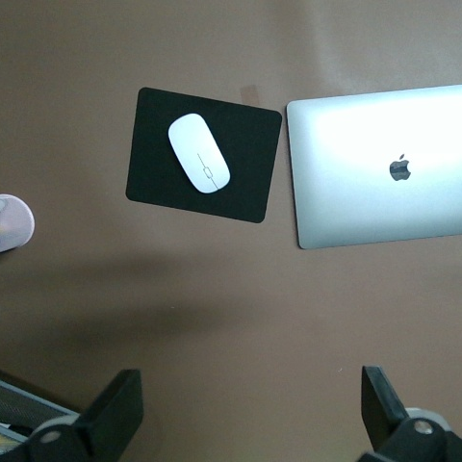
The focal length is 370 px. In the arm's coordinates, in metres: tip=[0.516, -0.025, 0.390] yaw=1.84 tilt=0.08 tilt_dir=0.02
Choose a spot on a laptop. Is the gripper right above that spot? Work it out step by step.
Laptop: pixel (399, 163)
Spot straight below the gripper: (275, 232)
Gap right in the image ≈ 0.179 m
Gap up in the image ≈ 0.097 m
Image right, in the arm's axes = (cos(yaw), sin(yaw)) = (cos(1.84), sin(1.84)) = (-0.266, 0.964)
Image up, in the arm's axes = (-sin(yaw), cos(yaw)) = (-0.964, -0.266)
Move = gap right · image right + gap up · image up = 0.179 · (-0.266, 0.964) + 0.097 · (-0.964, -0.266) = (-0.141, 0.147) m
New position = tip + move = (0.516, -0.025) + (-0.141, 0.147) = (0.375, 0.122) m
Distance to move = √((-0.141)² + 0.147²) = 0.204 m
Lined up (within 0.02 m)? 0.204 ≥ 0.02, so no
